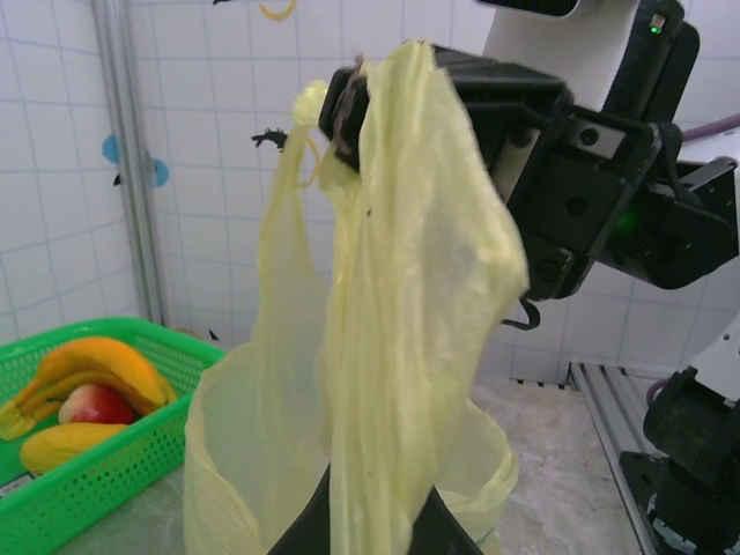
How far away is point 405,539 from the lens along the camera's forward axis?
6.7cm

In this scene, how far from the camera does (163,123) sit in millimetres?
735

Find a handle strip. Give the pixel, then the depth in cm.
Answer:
[405,290], 7.9 cm

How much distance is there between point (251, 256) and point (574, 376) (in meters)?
0.55

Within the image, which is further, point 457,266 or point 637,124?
point 637,124

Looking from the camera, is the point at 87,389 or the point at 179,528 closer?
the point at 179,528

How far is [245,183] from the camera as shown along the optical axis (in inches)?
29.00

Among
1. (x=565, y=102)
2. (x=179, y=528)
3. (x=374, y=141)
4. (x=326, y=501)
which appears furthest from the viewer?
(x=179, y=528)

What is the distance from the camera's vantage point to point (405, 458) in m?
0.07

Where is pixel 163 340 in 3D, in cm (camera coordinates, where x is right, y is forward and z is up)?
(-25.2, 55.4, -7.4)

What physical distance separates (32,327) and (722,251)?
0.76 m

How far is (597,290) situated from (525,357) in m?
0.15

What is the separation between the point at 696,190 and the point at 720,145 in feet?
0.20

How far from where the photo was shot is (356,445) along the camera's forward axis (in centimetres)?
7.2

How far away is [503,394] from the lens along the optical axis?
24.53 inches

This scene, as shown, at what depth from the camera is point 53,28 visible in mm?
609

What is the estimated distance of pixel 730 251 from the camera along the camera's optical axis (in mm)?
235

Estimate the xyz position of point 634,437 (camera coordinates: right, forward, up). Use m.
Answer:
(0.318, 0.538, -0.189)
